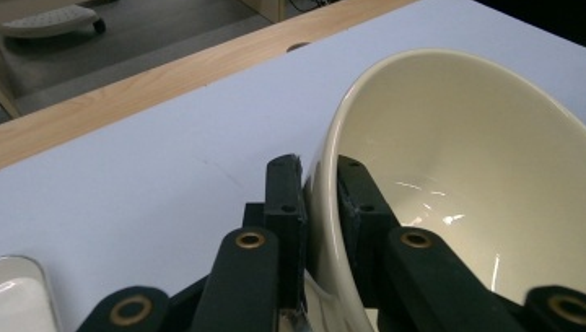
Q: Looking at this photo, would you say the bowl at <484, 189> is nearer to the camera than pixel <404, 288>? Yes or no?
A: No.
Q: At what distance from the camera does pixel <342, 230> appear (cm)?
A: Its depth is about 7.9 cm.
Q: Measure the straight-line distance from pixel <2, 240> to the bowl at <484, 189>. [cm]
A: It's about 31.0 cm.
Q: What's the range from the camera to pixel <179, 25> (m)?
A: Depth: 1.619 m.
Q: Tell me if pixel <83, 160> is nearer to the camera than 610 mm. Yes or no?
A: Yes.
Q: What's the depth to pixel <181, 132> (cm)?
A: It's roughly 32.2 cm from the lens.
